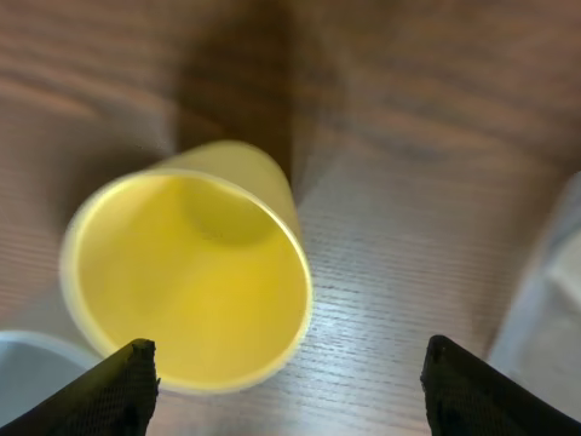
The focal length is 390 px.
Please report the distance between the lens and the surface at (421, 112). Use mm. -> 177
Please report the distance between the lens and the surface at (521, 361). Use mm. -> 227
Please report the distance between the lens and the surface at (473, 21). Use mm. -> 163
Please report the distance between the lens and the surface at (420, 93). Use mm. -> 174
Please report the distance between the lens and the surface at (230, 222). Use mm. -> 196
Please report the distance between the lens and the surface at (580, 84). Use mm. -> 171
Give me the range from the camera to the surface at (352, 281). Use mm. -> 212
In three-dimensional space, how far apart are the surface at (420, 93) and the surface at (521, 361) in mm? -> 165
